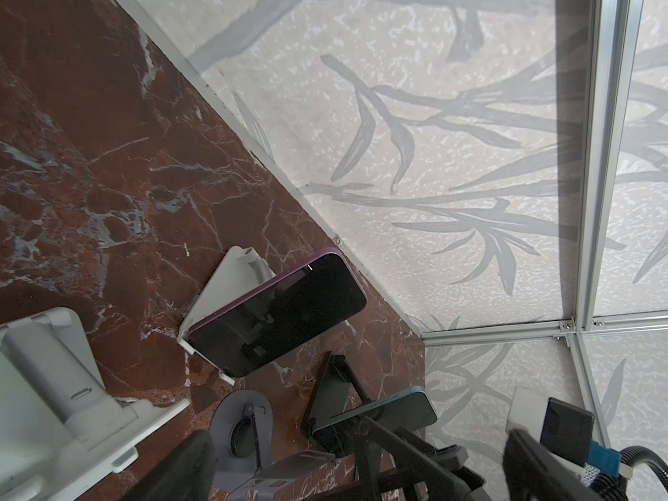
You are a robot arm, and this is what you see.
(1) Could you check which is nearer to the camera, the spot at pixel (x=271, y=218) or the spot at pixel (x=593, y=94)?
A) the spot at pixel (x=593, y=94)
B) the spot at pixel (x=271, y=218)
Solution: A)
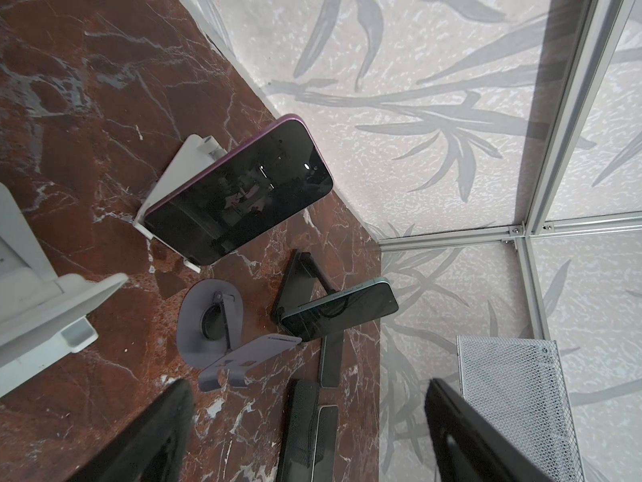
(2) Could you check which is nearer to the camera, the spot at pixel (x=591, y=101) or the spot at pixel (x=123, y=133)?
A) the spot at pixel (x=123, y=133)
B) the spot at pixel (x=591, y=101)
Solution: A)
